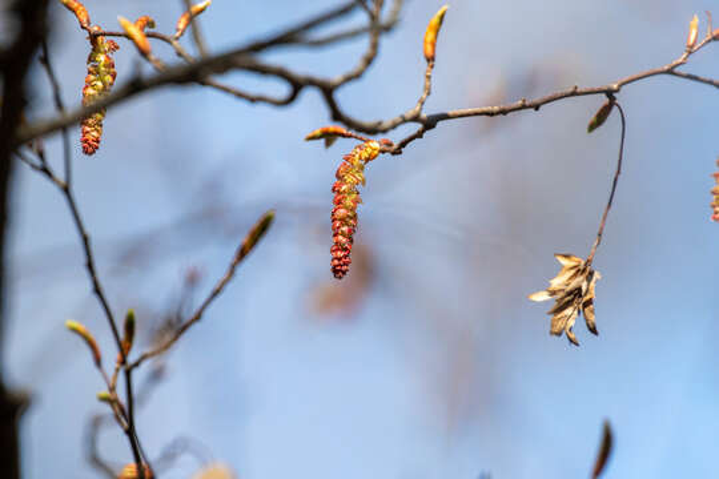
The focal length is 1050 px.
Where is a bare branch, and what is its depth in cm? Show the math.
Pixel: (216, 289)
Edge pixels: (132, 369), (273, 212)
Apparent size = √((273 - 132)² + (369 - 212)²) = 211 px
Real size ≈ 4.4 cm
Depth = focal length · real size / apparent size = 1050 · 4.4 / 211 = 21.9 cm
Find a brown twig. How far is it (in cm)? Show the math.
Pixel: (613, 186)
Edge pixels: (589, 266), (623, 109)
Apparent size = √((623 - 589)² + (266 - 109)²) = 161 px
Real size ≈ 4.2 cm
Depth = focal length · real size / apparent size = 1050 · 4.2 / 161 = 27.4 cm
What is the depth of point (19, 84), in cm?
15.9
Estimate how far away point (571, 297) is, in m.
0.276
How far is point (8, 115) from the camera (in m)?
0.159
